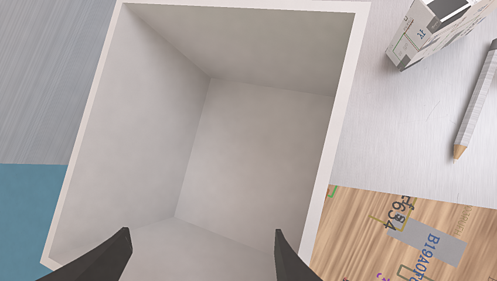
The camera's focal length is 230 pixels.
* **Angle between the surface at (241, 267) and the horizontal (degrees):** 90
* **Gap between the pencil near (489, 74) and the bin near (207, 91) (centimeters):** 11
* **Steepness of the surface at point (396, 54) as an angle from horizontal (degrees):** 90
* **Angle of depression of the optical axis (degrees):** 72
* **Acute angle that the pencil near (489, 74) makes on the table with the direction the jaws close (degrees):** 69
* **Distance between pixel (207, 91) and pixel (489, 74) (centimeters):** 30
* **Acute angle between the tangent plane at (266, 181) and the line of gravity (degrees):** 90
